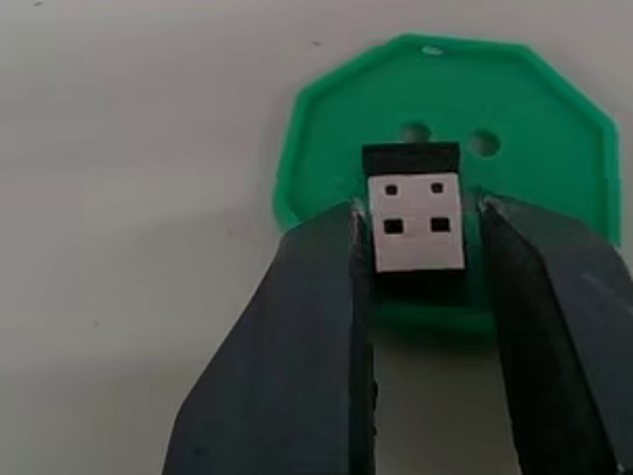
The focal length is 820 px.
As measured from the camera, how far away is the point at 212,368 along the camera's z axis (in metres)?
0.071

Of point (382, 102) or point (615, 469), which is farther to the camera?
point (382, 102)

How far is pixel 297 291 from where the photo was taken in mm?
76

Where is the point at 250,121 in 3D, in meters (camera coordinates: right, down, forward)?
(-0.010, -0.019, 0.131)

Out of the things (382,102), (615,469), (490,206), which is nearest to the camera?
(615,469)

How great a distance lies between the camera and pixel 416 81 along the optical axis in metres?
0.121

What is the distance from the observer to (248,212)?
121mm

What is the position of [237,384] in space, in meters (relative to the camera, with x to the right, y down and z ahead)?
(-0.006, 0.012, 0.069)

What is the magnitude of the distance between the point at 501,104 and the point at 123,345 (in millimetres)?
63

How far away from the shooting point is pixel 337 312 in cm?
7.3

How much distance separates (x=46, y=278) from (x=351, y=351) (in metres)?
0.065

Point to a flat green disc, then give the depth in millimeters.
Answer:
(447, 125), 117 millimeters

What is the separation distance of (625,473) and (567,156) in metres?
0.062

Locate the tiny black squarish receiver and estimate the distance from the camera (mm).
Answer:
(418, 225), 101 mm

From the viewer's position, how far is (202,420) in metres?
0.067

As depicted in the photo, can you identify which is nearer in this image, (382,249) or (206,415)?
(206,415)

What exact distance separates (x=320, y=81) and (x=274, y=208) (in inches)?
0.87

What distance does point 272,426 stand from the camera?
6.5 cm

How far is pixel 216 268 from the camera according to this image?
11.7 centimetres
